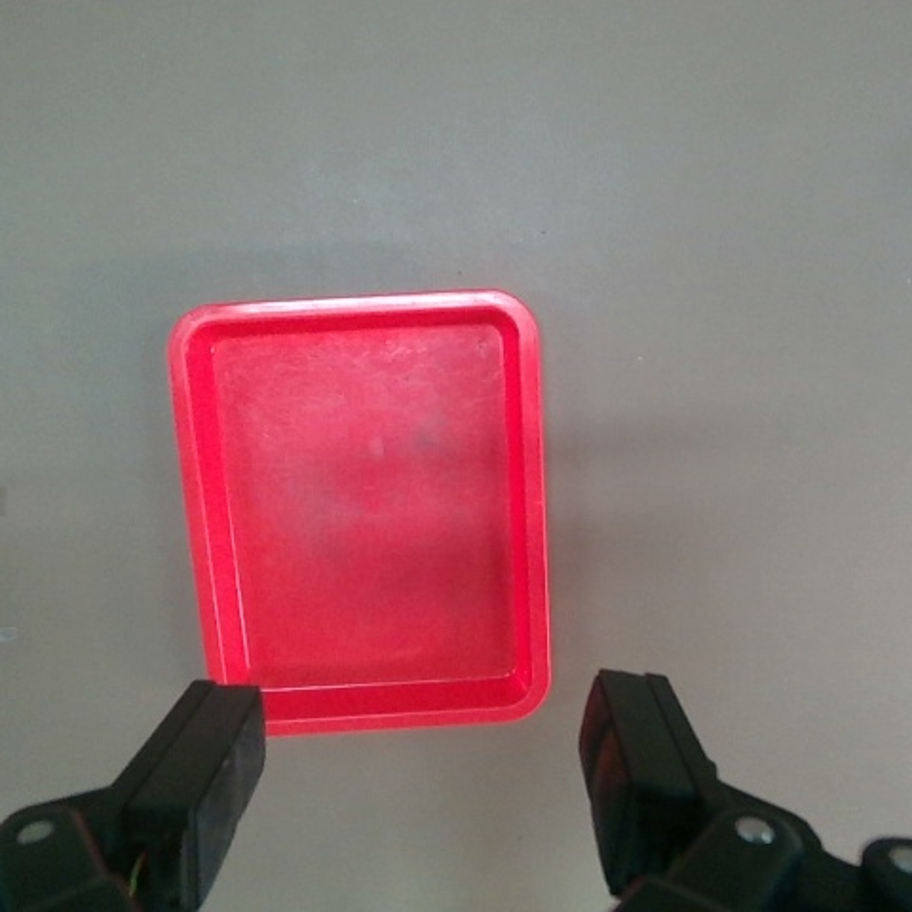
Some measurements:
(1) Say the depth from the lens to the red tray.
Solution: around 56.3 cm
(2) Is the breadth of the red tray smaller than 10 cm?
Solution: no
